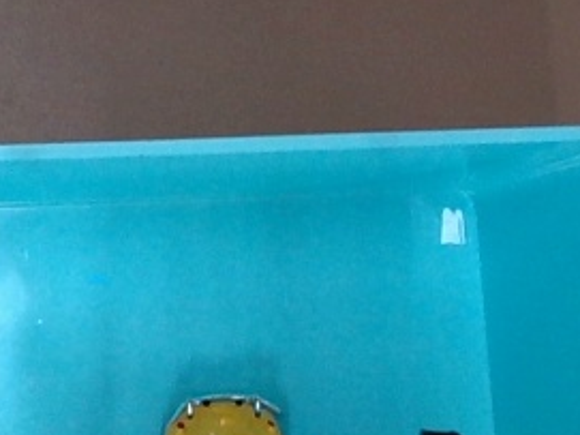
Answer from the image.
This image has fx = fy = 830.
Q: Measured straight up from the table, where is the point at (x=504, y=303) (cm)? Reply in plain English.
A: It's 1.5 centimeters up.
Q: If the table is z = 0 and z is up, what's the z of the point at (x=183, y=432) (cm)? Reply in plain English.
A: It's 2.8 centimeters up.
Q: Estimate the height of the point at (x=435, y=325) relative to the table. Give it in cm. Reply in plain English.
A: It's 0.0 centimeters up.
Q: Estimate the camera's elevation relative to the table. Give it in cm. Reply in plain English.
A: The camera is at 31.8 centimeters.
